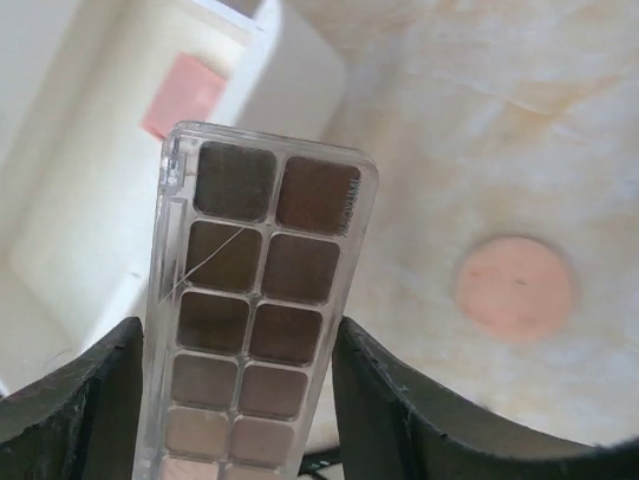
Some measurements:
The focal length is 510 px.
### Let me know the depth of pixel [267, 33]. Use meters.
Roughly 0.210 meters from the viewpoint.

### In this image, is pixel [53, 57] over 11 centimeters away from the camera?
yes

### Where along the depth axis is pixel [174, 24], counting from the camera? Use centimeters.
I'd say 31.1 centimeters.

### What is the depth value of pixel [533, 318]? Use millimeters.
It's about 287 millimeters away.

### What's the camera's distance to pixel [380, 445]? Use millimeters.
It's roughly 94 millimeters from the lens.

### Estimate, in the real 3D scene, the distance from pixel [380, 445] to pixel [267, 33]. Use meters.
~0.171 meters

